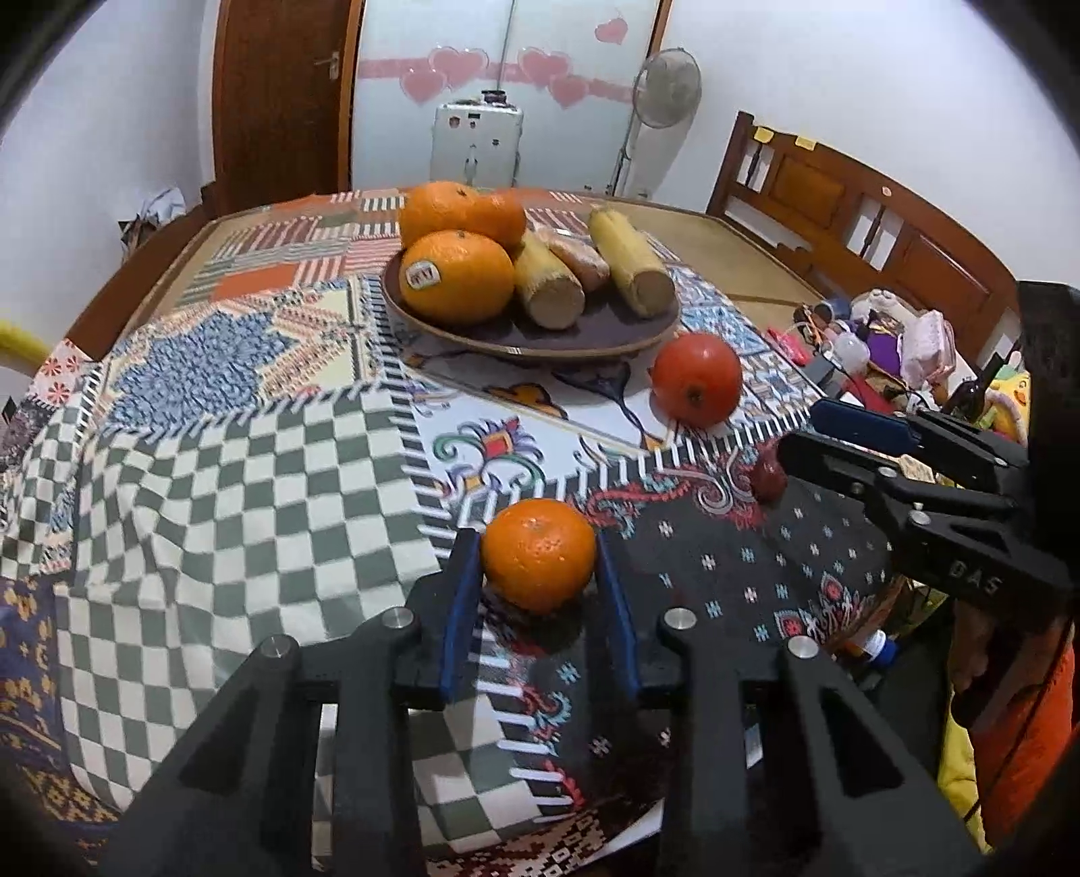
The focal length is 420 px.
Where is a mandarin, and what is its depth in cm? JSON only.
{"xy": [538, 554], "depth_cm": 10.8}
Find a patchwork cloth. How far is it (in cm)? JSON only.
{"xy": [223, 419], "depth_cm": 16.5}
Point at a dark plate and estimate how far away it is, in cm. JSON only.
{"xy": [608, 334], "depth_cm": 23.8}
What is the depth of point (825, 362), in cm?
56.4
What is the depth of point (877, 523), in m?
0.105
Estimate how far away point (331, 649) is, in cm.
6.5
